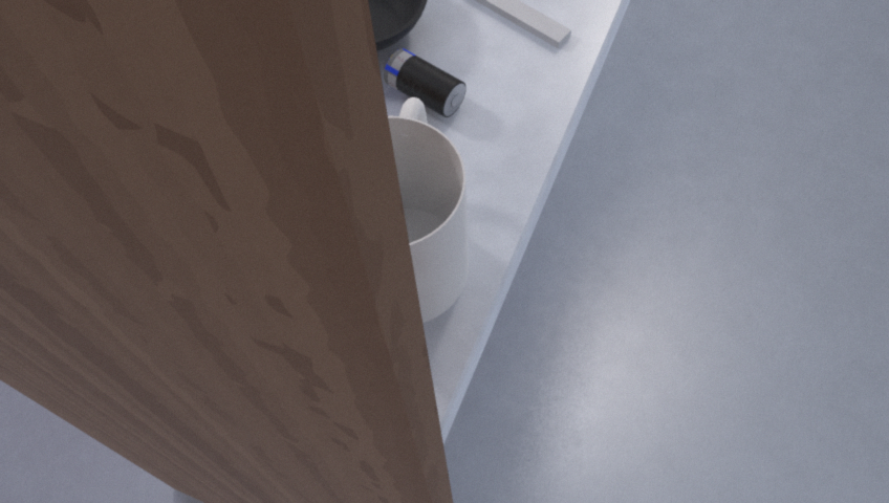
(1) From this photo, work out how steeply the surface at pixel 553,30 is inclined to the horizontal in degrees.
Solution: 1 deg
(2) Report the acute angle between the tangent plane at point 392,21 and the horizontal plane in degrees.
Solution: 1 deg
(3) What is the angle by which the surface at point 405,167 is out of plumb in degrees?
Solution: 0 deg
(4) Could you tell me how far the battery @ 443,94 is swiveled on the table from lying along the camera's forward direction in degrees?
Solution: 48 deg
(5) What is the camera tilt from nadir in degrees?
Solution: 29 deg
